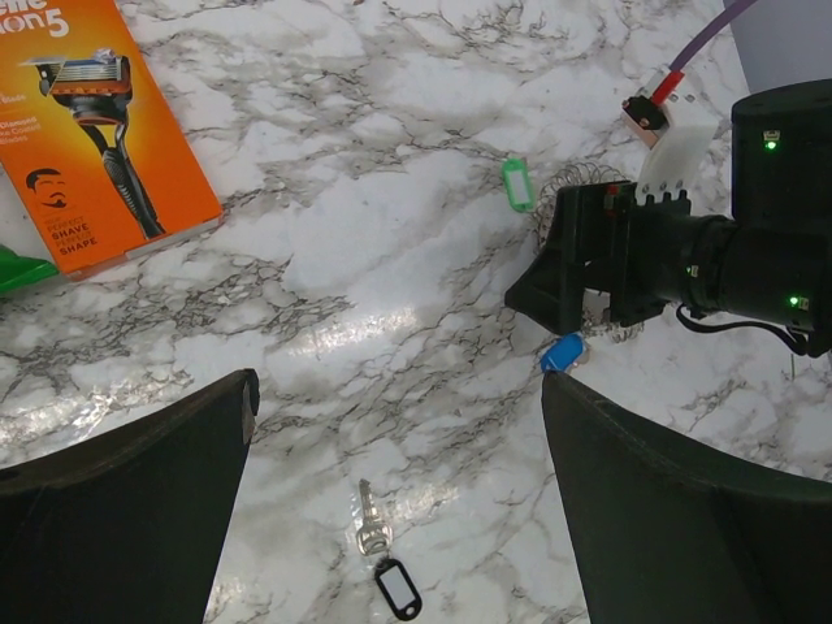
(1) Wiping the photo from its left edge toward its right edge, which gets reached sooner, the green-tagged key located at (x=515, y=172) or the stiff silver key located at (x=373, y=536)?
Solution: the stiff silver key
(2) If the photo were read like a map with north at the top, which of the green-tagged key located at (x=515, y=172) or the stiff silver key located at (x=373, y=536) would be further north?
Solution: the green-tagged key
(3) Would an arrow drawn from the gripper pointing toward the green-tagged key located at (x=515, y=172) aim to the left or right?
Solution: right
